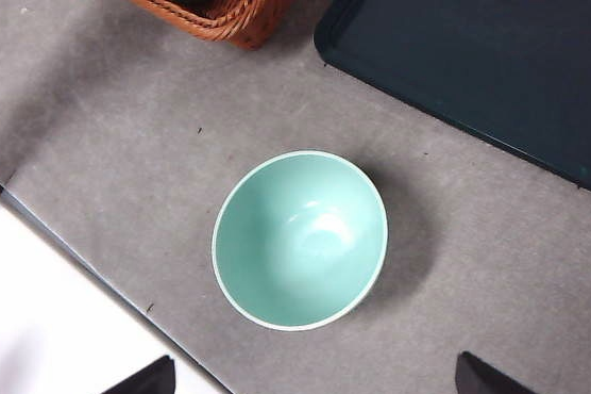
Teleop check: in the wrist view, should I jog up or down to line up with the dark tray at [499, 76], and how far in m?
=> up: 0.066
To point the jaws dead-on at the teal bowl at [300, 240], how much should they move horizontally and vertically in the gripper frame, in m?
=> left: 0.012, then down: 0.051
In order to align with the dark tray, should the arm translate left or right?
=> right
